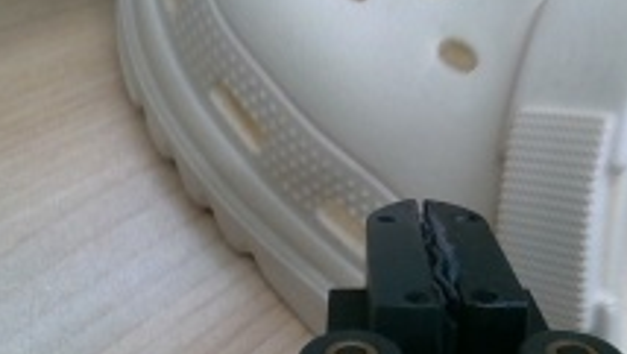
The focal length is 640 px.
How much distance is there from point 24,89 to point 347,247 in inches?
3.77

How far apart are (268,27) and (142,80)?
0.148 feet

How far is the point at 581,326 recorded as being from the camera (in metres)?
0.093

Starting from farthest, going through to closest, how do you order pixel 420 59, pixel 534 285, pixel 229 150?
pixel 229 150, pixel 420 59, pixel 534 285

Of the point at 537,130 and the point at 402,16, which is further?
the point at 402,16

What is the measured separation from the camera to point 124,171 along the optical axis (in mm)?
169

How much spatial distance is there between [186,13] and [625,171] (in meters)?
0.101

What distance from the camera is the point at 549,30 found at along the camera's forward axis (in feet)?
0.379

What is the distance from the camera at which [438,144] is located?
0.117 metres

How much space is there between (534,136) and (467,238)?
2.9 centimetres

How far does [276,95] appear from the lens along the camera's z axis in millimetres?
139

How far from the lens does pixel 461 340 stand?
80mm

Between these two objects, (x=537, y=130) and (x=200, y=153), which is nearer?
(x=537, y=130)

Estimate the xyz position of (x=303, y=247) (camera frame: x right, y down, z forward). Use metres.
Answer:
(-0.002, 0.016, 0.145)

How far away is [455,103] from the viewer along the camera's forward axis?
0.414ft

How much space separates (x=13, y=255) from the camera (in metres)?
0.152

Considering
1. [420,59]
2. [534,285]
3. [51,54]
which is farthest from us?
[51,54]

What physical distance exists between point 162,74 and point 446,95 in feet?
0.238

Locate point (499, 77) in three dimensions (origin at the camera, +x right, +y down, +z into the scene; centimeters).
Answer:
(3.6, -1.9, 12.3)

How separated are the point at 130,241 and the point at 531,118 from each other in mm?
101

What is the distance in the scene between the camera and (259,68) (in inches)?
5.51

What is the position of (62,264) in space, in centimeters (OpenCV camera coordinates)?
(-5.9, 2.1, 15.4)

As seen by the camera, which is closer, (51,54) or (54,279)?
(54,279)
